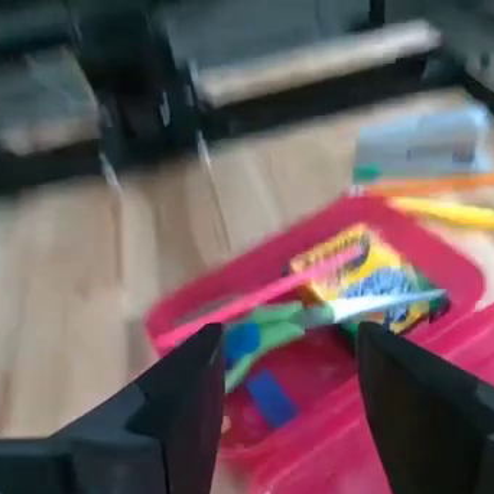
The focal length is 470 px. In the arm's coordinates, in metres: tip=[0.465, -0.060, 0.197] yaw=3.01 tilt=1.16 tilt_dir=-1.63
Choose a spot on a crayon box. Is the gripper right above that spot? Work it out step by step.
Crayon box: at (358, 272)
Where the gripper would land: below the image
Gap right in the image ≈ 0.043 m
Gap up in the image ≈ 0.174 m
Image right, in the arm's axes = (cos(yaw), sin(yaw)) = (cos(3.01), sin(3.01)) = (-0.991, 0.131)
Image up, in the arm's axes = (-sin(yaw), cos(yaw)) = (-0.131, -0.991)
Move = gap right × image right + gap up × image up = 0.043 × (-0.991, 0.131) + 0.174 × (-0.131, -0.991) = (-0.065, -0.167) m
New position = tip + move = (0.465, -0.060) + (-0.065, -0.167) = (0.400, -0.227) m
Distance to move = √((-0.065)² + (-0.167)²) = 0.179 m
Lined up (within 0.02 m)? 0.179 ≥ 0.02, so no
